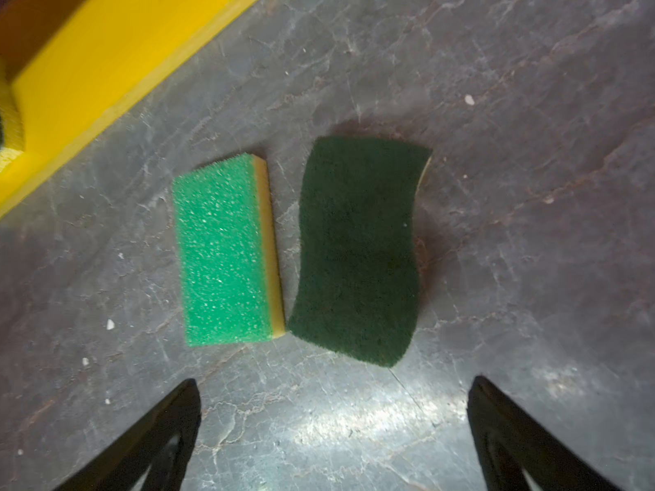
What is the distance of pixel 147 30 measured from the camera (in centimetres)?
22.6

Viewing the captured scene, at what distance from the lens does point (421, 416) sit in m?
0.16

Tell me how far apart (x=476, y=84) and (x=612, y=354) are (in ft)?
0.47

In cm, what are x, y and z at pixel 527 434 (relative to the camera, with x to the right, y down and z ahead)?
(4.9, 4.4, 6.9)

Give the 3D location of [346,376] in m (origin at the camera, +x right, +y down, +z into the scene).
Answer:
(0.012, 0.076, 0.174)

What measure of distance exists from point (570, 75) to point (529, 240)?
0.08 metres

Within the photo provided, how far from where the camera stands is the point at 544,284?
0.454 ft

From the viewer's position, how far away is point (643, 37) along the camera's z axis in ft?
0.41

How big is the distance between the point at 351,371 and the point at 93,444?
26.2 centimetres

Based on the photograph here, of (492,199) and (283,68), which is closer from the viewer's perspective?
(492,199)

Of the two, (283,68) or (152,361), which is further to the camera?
(152,361)

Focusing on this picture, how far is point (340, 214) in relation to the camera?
150mm

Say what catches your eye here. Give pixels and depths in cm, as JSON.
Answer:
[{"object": "dark green wavy sponge", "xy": [357, 251], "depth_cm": 14.6}, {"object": "bright green sponge", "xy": [224, 251], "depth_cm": 18.3}]

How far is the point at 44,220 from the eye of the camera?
291 mm

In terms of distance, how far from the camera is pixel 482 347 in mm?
148

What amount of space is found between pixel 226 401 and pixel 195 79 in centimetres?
23.6

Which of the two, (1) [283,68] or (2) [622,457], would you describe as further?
(1) [283,68]

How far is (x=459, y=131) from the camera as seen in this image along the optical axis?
15.3cm
